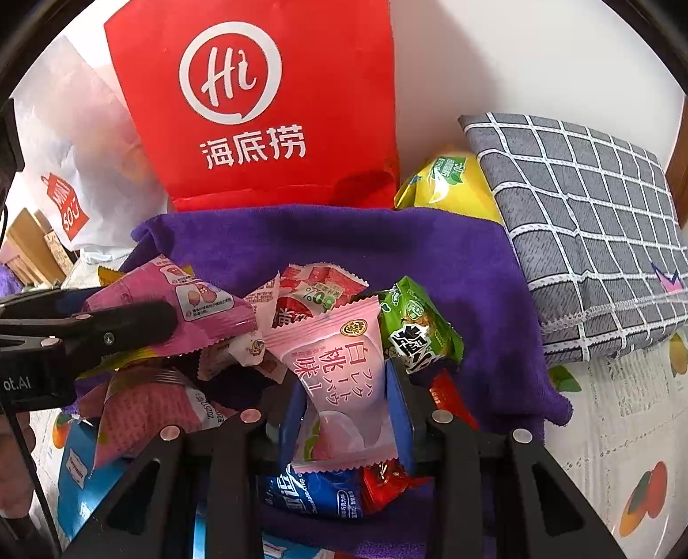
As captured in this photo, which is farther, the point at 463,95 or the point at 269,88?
the point at 463,95

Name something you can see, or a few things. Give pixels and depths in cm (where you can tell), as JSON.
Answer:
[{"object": "blue packet", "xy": [314, 490], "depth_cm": 9.6}, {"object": "green packet", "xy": [420, 331], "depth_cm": 11.7}, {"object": "grey checked cushion", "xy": [584, 216]}, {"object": "red-and-white packet", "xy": [314, 287], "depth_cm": 15.0}, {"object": "yellow-green pouch", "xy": [442, 181], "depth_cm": 20.3}, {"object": "pale pink peach-flavour packet", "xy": [341, 375], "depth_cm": 10.3}]

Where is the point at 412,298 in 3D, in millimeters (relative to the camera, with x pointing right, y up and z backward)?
(31, -8, -119)

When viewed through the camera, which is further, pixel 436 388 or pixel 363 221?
pixel 363 221

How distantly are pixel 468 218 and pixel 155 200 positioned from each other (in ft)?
1.04

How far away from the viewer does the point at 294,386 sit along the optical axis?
0.09 metres

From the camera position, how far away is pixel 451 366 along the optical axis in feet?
0.45

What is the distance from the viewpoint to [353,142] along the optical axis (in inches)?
6.97

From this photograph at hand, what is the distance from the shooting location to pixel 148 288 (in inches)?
4.10

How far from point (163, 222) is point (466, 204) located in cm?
29.0

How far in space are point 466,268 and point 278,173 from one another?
0.521 ft

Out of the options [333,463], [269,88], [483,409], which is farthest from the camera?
[269,88]

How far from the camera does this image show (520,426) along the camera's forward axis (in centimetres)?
9.6

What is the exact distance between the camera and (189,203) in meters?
0.24

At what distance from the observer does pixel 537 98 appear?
0.19m

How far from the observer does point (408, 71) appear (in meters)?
0.21

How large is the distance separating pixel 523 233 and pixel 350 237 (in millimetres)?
128

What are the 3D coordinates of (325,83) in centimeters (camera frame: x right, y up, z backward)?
(-1.3, 12.9, -14.4)
